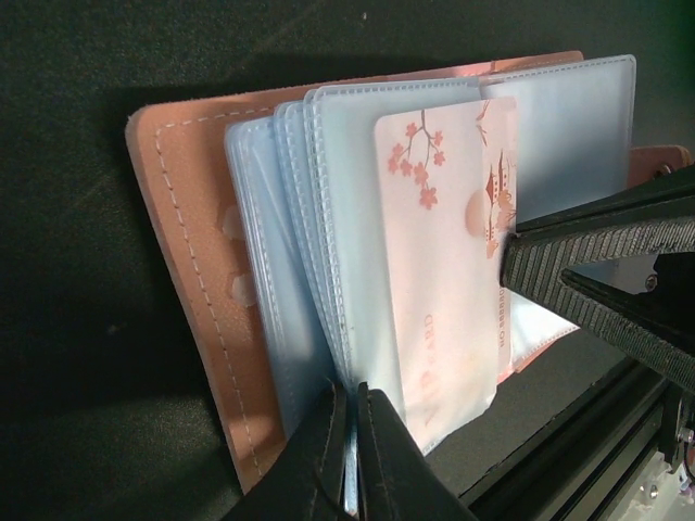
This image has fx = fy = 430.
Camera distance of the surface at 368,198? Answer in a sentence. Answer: From the lens, the surface at 368,198 is about 0.083 meters away.
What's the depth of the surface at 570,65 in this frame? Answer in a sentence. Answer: From the look of it, the surface at 570,65 is 0.123 meters from the camera.
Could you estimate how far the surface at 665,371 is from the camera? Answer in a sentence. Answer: From where the picture was taken, the surface at 665,371 is about 0.117 meters away.
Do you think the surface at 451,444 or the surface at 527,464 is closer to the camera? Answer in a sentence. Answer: Between the surface at 451,444 and the surface at 527,464, the lens is nearest to the surface at 451,444.
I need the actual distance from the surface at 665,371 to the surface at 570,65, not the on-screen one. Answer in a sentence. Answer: Measured in 3D, the distance from the surface at 665,371 to the surface at 570,65 is 0.091 meters.
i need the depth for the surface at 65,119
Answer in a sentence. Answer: From the viewpoint of this photo, the surface at 65,119 is 0.064 meters away.
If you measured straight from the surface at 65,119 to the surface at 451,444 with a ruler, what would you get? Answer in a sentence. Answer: Between the surface at 65,119 and the surface at 451,444, the distance is 0.135 meters.
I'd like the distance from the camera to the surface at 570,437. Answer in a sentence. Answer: From the lens, the surface at 570,437 is about 0.229 meters away.
